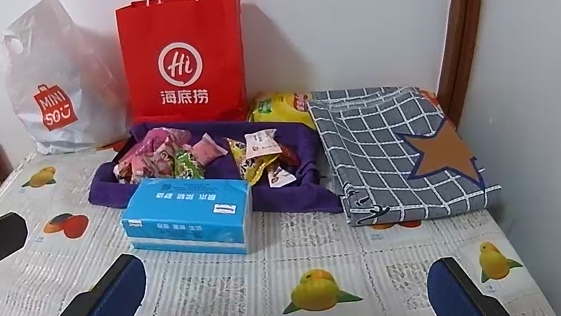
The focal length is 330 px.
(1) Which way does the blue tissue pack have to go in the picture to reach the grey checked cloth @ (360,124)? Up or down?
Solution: up
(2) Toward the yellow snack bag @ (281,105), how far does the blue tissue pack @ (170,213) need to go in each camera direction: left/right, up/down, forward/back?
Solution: right 127 mm, then up 175 mm, then forward 290 mm
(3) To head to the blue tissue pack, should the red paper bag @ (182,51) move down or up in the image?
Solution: down
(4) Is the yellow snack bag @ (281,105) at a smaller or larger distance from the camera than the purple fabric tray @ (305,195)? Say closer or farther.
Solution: farther
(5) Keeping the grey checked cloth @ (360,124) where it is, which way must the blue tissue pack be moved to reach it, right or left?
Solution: right
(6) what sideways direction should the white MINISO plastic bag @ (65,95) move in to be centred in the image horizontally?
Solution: right
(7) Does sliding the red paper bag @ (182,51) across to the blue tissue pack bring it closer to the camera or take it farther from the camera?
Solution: closer
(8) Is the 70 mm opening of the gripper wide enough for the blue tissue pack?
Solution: no
